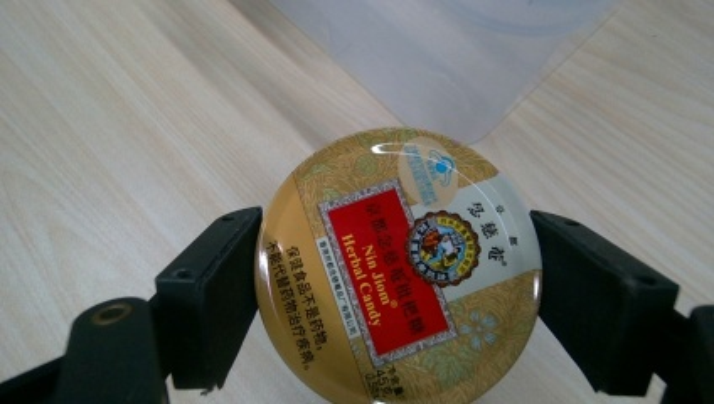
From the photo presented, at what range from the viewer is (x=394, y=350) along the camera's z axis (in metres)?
0.072

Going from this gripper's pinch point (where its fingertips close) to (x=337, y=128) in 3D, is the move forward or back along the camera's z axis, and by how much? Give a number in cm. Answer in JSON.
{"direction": "forward", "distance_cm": 8.7}

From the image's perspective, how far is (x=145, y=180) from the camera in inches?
7.41

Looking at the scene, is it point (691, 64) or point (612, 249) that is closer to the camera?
point (612, 249)

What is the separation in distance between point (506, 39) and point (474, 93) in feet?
0.145

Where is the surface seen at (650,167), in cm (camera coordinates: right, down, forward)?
(16.0, -1.9, 19.7)

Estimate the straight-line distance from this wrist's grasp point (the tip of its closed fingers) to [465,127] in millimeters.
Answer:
113

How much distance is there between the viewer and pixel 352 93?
0.206 metres

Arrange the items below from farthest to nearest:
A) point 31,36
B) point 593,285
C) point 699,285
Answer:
point 31,36 → point 699,285 → point 593,285

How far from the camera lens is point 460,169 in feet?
0.259

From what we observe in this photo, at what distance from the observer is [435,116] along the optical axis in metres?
0.203

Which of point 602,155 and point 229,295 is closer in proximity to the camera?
point 229,295

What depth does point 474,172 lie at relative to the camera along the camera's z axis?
3.10 inches

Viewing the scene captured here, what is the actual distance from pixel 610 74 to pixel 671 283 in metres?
0.202

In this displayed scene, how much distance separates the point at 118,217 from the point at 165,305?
0.149 meters

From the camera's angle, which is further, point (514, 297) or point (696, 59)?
point (696, 59)

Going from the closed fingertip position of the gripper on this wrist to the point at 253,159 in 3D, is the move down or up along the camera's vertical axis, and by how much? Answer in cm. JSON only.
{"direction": "up", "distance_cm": 2.9}

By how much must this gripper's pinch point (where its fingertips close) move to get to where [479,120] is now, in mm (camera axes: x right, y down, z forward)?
(59, -52, 90)

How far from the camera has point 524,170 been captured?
19.5 centimetres

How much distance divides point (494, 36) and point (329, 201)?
0.194m

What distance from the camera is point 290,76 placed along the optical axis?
208 millimetres

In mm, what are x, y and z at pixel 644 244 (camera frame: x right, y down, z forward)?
(147, 22, 185)

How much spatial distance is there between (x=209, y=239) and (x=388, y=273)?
3.7cm

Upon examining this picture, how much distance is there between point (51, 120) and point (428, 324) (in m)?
0.229

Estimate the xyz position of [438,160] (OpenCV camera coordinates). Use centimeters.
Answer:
(1.8, -0.9, 7.9)

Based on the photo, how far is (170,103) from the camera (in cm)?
20.1

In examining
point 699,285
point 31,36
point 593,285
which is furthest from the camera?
point 31,36
